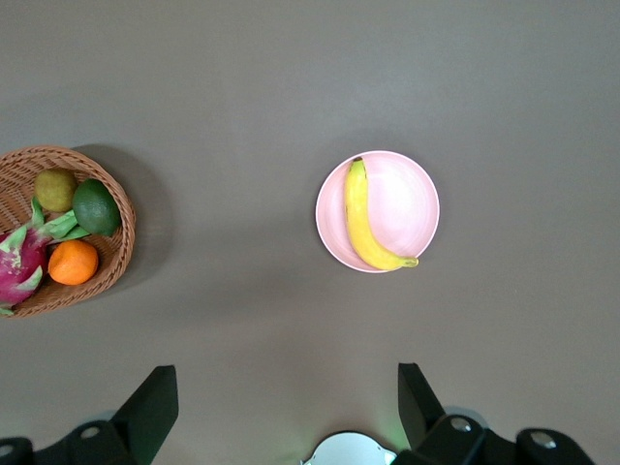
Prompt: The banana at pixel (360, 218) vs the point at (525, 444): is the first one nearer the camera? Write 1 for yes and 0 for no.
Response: 0

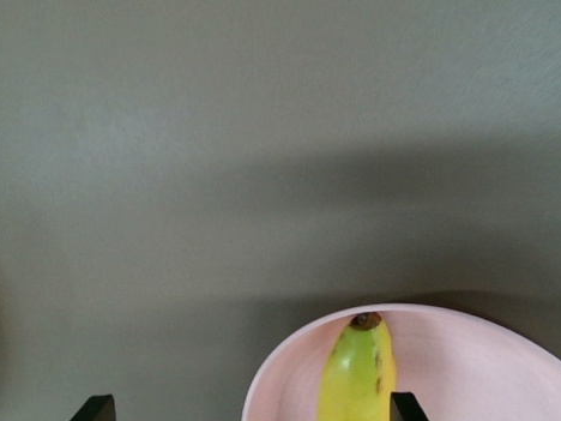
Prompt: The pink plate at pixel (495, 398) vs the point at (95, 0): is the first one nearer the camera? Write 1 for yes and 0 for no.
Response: 1

